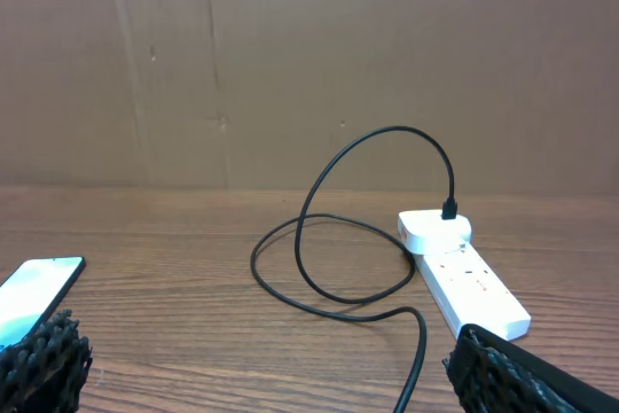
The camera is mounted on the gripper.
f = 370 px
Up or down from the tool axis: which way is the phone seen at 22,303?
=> Down.
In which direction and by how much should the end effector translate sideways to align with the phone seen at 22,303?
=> Left 26.2 cm.
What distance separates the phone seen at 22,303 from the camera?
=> ~37.9 cm.
